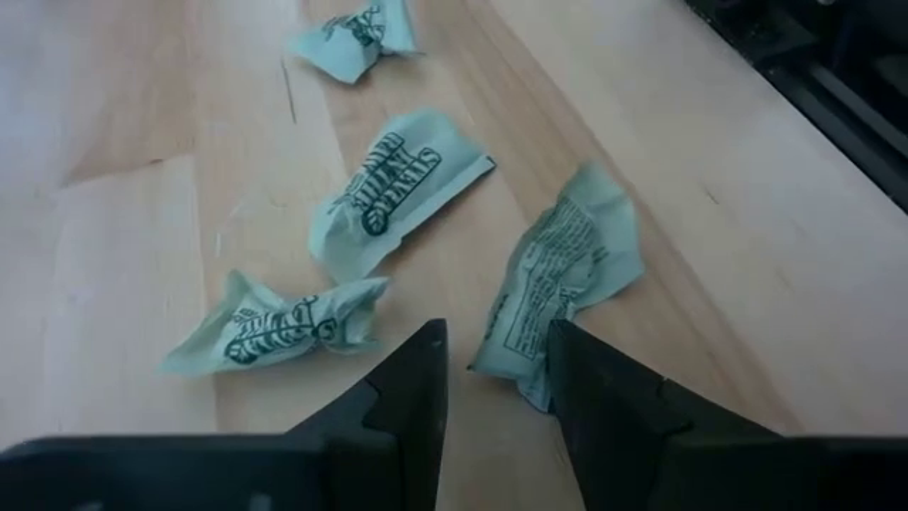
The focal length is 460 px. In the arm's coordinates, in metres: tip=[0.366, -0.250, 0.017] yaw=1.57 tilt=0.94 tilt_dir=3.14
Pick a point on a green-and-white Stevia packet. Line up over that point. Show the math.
Green-and-white Stevia packet: pixel (423, 163)
Going straight down, the gripper lands at: (500, 339)
Offset right in the picture ≈ -0.020 m
Offset up in the picture ≈ 0.052 m
Picture right, in the arm's axes = (cos(yaw), sin(yaw)) = (cos(1.57), sin(1.57)) = (0.001, 1.000)
Picture up, in the arm's axes = (-sin(yaw), cos(yaw)) = (-1.000, 0.001)
Move = offset right × picture right + offset up × picture up = -0.020 × (0.001, 1.000) + 0.052 × (-1.000, 0.001) = (-0.052, -0.020) m
Target = tip + move = (0.366, -0.250) + (-0.052, -0.020) = (0.314, -0.270) m
Length of the move = √((-0.052)² + (-0.020)²) = 0.056 m
Lined up to begin with (within 0.02 m)? 0.056 ≥ 0.02, so no
